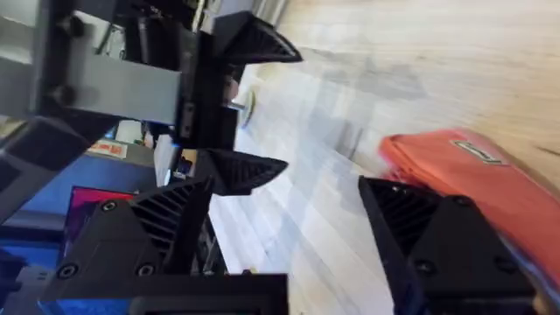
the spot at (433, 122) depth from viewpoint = 332 mm
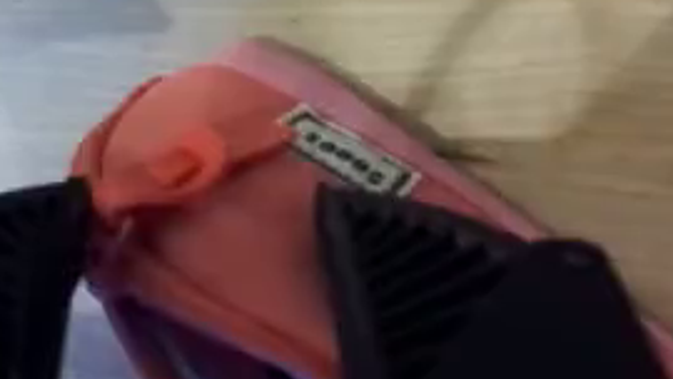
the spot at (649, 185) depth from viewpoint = 253 mm
